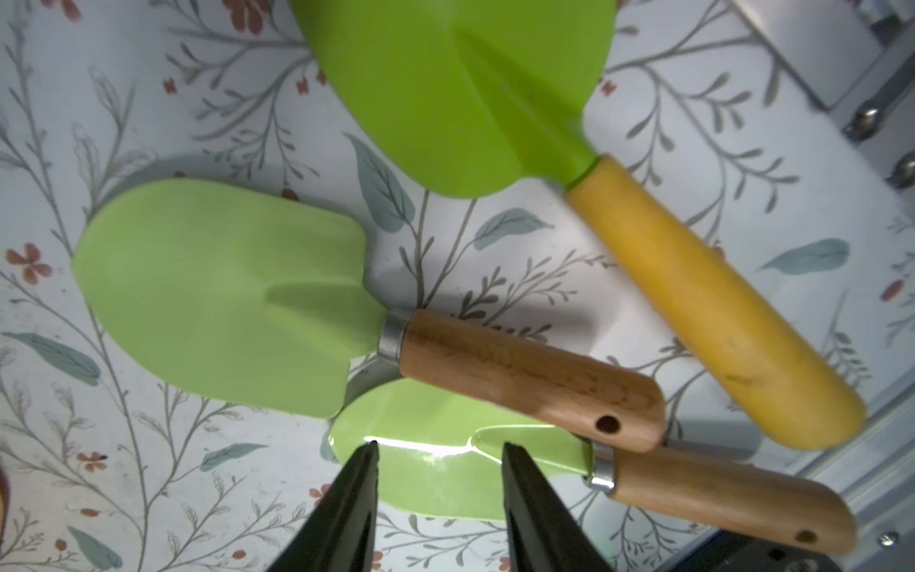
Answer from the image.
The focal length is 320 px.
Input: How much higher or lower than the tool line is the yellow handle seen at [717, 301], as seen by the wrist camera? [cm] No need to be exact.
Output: 4 cm up.
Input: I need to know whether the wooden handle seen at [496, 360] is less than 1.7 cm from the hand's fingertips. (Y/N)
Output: N.
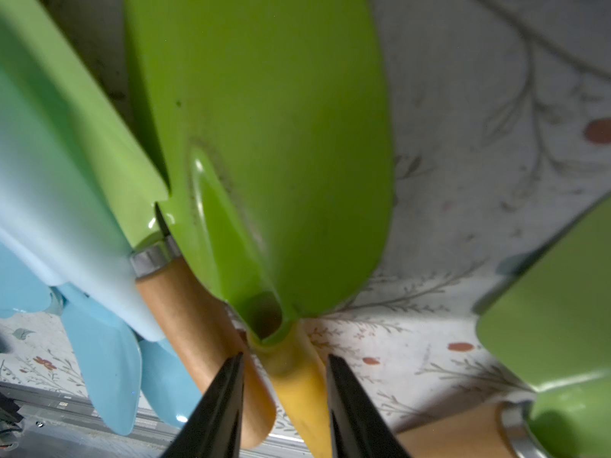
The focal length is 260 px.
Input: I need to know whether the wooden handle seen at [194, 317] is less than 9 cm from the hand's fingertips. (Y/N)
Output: Y.
